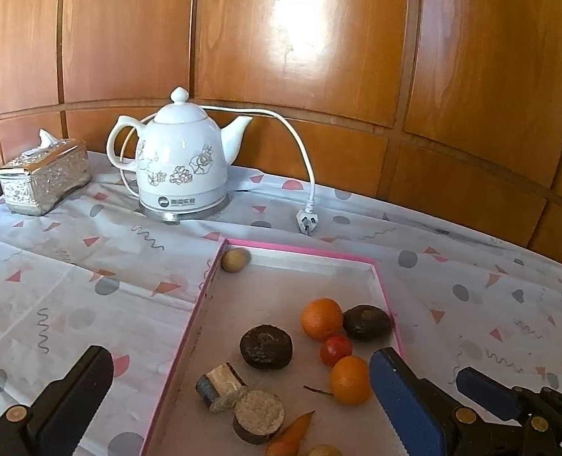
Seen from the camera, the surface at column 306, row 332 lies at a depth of 26.7 centimetres.
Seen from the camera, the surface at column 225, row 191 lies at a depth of 50.7 centimetres.
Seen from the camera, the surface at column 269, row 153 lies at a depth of 56.8 centimetres.
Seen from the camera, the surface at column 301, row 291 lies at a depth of 34.0 centimetres.
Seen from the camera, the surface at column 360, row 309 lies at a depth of 28.8 centimetres.
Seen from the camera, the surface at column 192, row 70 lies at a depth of 52.2 centimetres.
